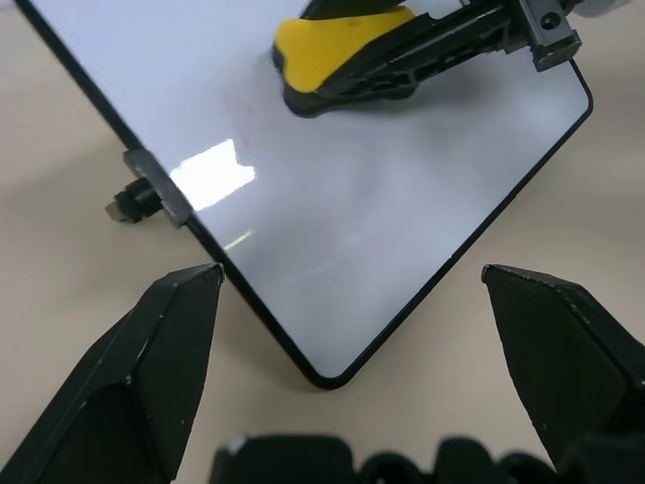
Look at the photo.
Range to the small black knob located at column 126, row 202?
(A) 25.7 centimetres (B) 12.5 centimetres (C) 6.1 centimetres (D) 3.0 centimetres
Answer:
(B) 12.5 centimetres
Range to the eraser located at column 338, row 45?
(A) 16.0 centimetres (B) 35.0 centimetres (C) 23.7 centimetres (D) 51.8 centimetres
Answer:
(A) 16.0 centimetres
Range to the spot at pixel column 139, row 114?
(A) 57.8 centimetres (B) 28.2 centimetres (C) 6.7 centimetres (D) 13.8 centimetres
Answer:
(D) 13.8 centimetres
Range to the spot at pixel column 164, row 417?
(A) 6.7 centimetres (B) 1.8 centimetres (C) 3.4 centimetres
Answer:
(A) 6.7 centimetres
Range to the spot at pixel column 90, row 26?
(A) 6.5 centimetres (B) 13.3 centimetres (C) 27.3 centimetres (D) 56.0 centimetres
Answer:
(B) 13.3 centimetres
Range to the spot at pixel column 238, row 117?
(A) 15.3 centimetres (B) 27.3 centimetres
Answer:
(A) 15.3 centimetres
